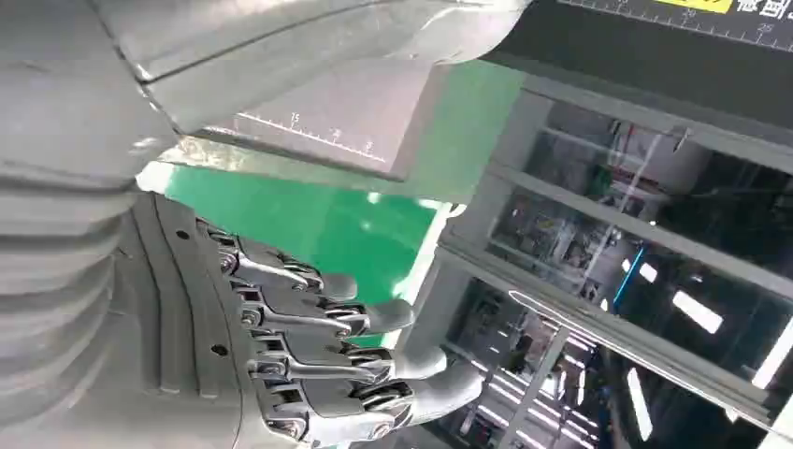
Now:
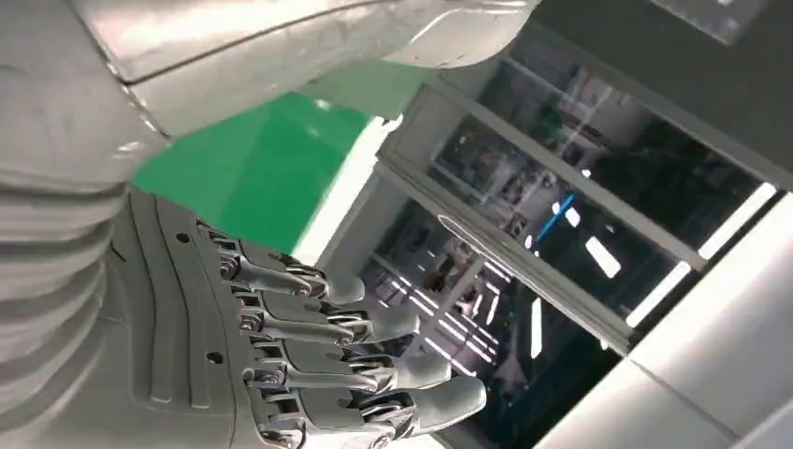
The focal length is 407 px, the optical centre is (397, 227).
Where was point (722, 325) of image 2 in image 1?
out of view
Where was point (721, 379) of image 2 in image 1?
out of view
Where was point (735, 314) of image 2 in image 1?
out of view
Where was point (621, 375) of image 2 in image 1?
out of view
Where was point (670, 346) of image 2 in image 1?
out of view
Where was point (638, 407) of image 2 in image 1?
out of view
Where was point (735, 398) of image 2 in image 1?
out of view
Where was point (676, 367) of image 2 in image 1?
out of view
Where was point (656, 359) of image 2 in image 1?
out of view
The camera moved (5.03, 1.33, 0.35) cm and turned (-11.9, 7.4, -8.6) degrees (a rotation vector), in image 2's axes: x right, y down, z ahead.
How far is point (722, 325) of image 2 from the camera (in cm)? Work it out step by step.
Match in image 1: out of view, so can't triangulate
Depth ≈ 221.4 cm
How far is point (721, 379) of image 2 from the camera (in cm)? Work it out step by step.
Match in image 1: out of view, so can't triangulate
Depth ≈ 222.0 cm
